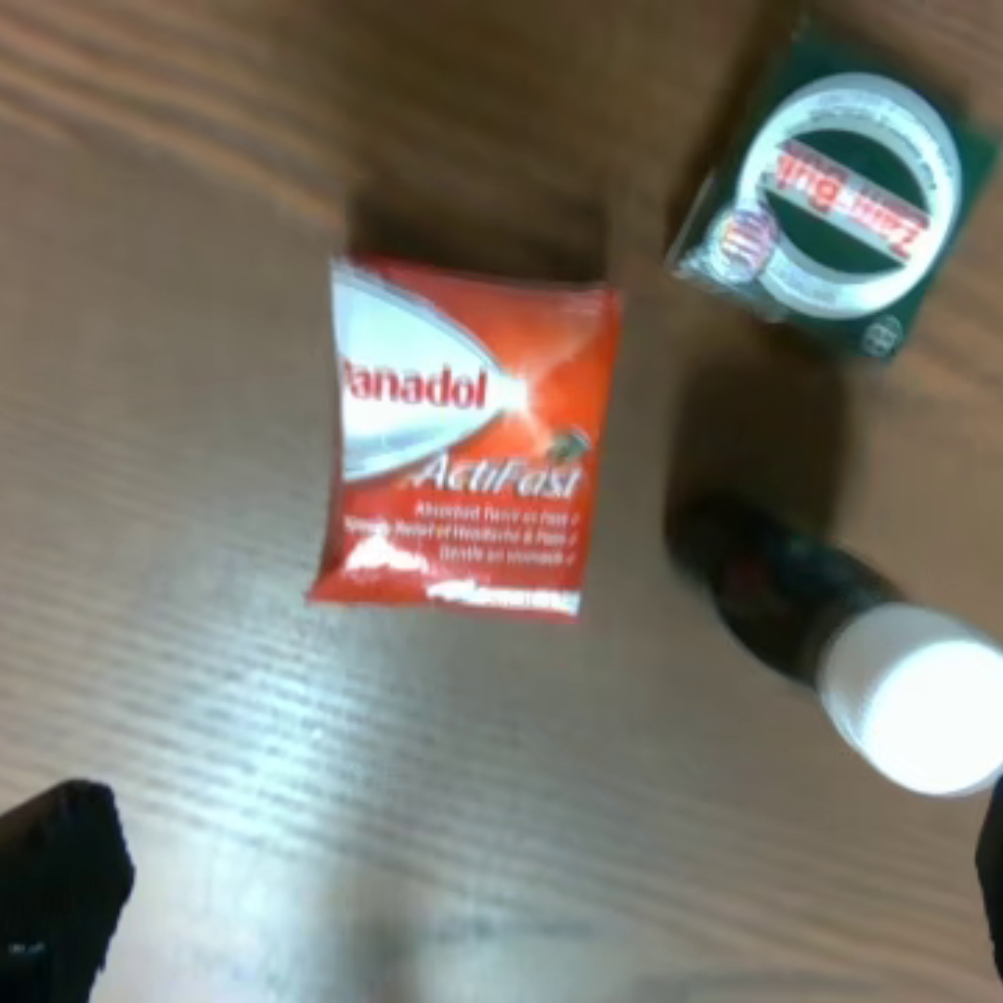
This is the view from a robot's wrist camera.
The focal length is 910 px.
Hey, could you tell me where the red pack sits relative to the gripper camera? Give me x, y, z in inches, with the axes defined as x right, y up, z backward. (-0.5, 1.3, -8.4)
